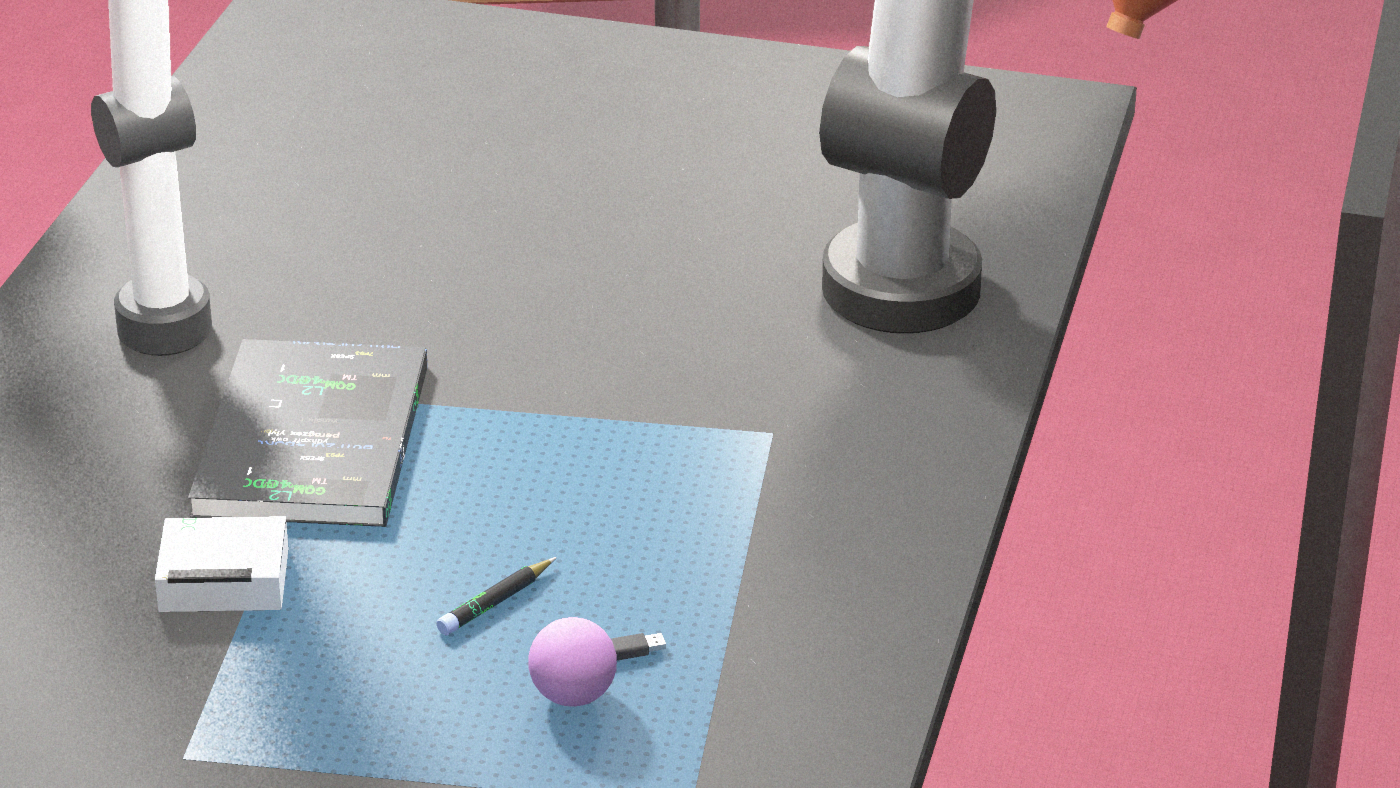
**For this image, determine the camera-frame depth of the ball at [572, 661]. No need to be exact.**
around 7 feet

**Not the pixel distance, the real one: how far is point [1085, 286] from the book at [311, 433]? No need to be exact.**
around 6 feet

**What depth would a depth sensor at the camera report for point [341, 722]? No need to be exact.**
around 7 feet

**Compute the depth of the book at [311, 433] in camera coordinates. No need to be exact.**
around 8 feet

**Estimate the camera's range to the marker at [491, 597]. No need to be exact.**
around 7 feet

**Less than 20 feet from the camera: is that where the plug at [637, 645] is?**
yes

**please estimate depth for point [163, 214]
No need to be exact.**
around 8 feet

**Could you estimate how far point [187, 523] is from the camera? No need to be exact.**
around 8 feet

